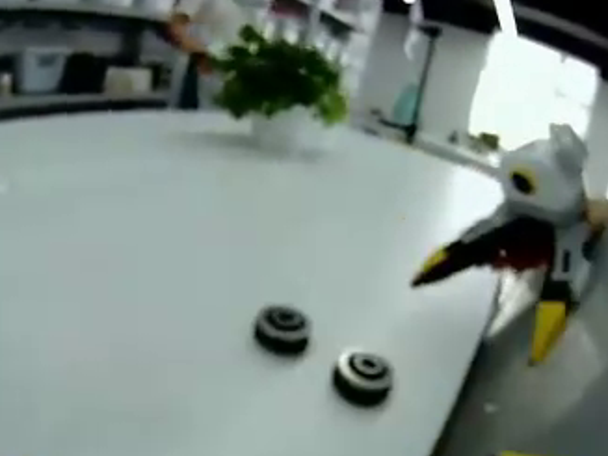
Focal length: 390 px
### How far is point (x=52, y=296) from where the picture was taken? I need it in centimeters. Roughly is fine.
about 27 cm

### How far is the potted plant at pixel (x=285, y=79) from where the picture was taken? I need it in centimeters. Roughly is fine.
about 87 cm

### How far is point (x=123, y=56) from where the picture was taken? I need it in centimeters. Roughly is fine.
about 252 cm

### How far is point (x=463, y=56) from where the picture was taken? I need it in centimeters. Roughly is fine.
about 457 cm

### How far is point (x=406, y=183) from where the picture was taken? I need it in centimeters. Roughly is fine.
about 101 cm

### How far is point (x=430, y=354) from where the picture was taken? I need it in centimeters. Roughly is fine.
about 32 cm

